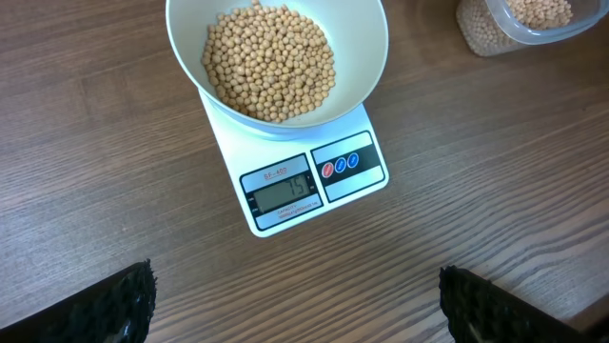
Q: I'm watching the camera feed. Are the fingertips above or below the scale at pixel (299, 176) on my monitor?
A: Below
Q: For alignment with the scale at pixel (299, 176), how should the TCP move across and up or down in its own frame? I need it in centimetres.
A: 0.6 cm to the left; 6.3 cm down
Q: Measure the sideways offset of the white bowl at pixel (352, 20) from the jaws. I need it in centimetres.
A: 4.2 cm to the right
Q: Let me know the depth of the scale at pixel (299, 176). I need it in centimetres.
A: 29.9 cm
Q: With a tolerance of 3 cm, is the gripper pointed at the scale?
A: No
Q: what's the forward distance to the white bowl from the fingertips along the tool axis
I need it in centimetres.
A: 23.8 cm
